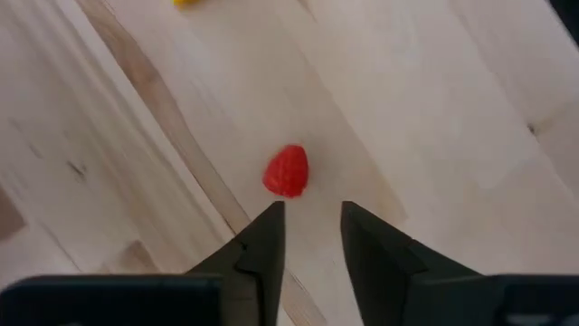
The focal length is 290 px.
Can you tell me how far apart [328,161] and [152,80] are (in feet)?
0.36

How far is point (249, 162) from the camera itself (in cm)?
16.5

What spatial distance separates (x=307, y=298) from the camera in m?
0.17

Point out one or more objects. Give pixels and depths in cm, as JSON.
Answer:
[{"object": "red berry", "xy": [287, 170], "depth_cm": 15.2}]

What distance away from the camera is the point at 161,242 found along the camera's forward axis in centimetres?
16.2

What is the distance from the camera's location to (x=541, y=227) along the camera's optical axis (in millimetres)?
173

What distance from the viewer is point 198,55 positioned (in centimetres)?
16.5

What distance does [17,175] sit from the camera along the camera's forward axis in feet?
0.52

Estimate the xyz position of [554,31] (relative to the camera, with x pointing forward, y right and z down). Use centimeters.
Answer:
(17.5, 15.8, -8.1)

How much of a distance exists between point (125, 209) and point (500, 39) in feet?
0.78

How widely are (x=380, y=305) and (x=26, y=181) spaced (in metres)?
0.19

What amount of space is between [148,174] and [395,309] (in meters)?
0.14

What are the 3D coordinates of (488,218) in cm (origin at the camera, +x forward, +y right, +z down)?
(17.1, 11.6, 3.1)

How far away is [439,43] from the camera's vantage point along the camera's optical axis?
171 millimetres

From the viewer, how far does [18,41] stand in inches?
6.30
